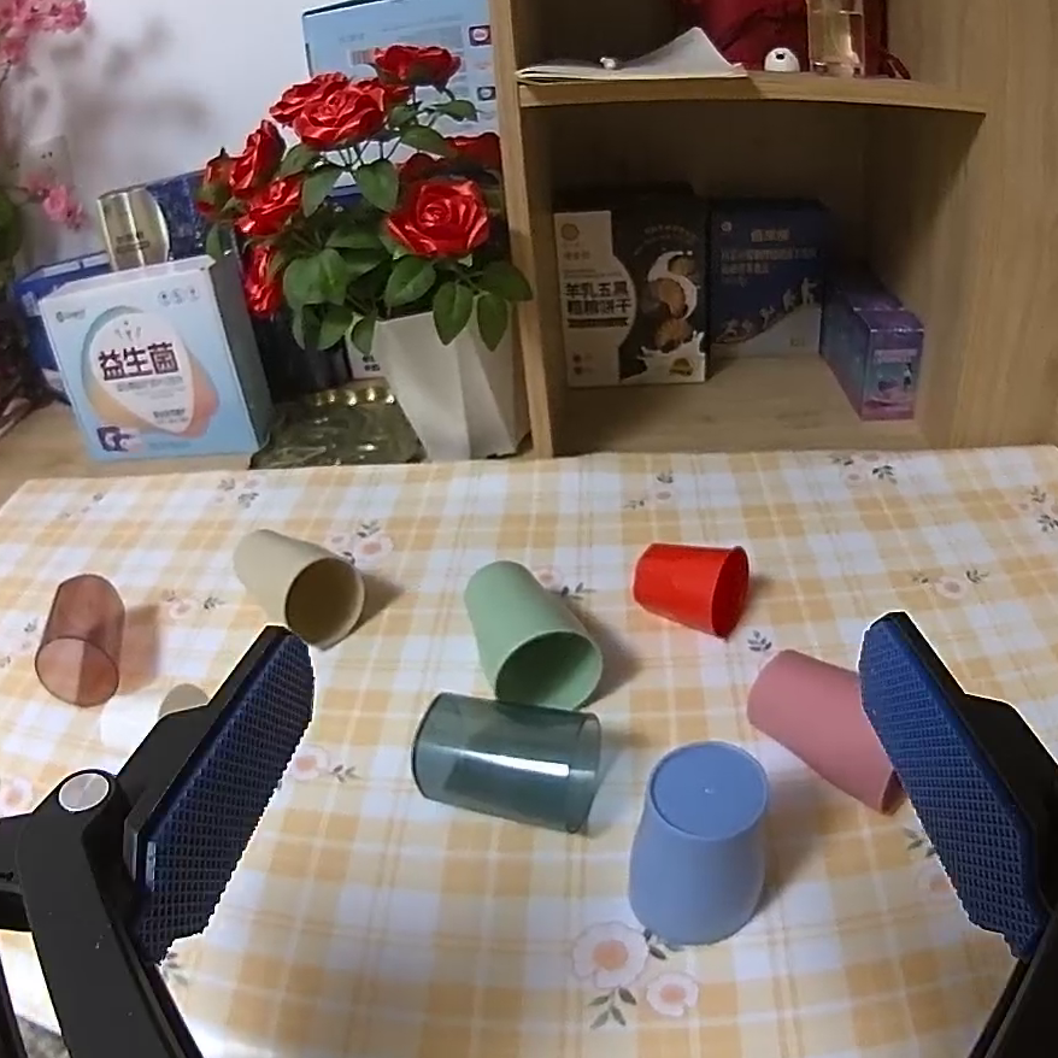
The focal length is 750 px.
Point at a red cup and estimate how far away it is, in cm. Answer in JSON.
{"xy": [695, 587], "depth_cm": 48.5}
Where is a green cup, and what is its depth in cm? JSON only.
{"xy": [521, 636], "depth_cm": 42.9}
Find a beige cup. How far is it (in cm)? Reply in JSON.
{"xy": [306, 587], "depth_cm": 53.1}
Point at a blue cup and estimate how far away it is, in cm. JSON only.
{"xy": [701, 827], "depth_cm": 27.7}
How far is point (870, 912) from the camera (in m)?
0.312
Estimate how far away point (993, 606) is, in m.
0.501
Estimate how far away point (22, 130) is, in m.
0.896
